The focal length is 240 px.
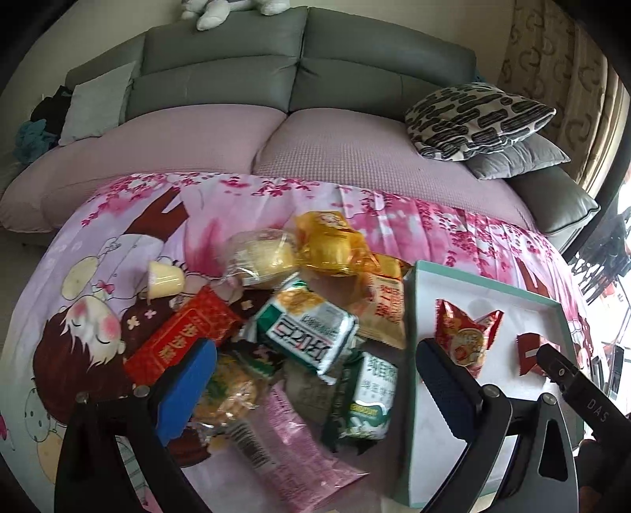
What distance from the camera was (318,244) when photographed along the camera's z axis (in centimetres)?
21.0

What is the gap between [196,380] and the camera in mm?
83

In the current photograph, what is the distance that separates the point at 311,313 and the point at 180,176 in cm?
33.6

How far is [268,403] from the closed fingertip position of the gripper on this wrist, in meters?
0.06

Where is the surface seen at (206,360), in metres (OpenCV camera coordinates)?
(-0.048, 0.039, 0.094)

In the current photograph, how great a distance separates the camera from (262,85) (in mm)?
688

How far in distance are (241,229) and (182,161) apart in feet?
0.93

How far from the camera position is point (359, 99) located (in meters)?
0.71

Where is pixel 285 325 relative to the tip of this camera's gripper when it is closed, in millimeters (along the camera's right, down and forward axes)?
(-20, 3, 35)

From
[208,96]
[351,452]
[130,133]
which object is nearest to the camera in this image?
[351,452]

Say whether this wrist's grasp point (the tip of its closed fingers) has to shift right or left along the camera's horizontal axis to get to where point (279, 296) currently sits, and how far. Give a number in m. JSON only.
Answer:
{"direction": "left", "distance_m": 0.026}

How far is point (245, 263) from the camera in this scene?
0.635 feet

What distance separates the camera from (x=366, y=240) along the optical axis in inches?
11.34

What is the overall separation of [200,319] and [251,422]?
9.8 cm

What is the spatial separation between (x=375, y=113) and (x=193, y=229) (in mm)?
800

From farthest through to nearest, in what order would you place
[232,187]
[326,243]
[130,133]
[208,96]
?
[208,96]
[130,133]
[232,187]
[326,243]

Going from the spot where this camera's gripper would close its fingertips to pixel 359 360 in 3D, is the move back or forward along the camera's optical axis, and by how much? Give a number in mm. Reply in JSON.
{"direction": "forward", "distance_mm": 28}

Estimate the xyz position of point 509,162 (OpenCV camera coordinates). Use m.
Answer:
(0.518, -0.289, 0.436)

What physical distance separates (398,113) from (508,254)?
2.241ft

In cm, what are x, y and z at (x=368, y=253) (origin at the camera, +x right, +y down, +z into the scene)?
(5.1, -1.7, 22.4)

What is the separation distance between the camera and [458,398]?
65 millimetres

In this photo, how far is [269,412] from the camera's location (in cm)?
13.6

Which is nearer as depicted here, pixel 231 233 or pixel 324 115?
pixel 231 233

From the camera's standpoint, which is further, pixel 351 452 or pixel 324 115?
pixel 324 115

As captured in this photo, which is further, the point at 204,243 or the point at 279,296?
the point at 204,243

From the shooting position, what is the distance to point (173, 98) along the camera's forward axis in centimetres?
65.2

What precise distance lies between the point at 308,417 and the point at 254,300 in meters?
0.11
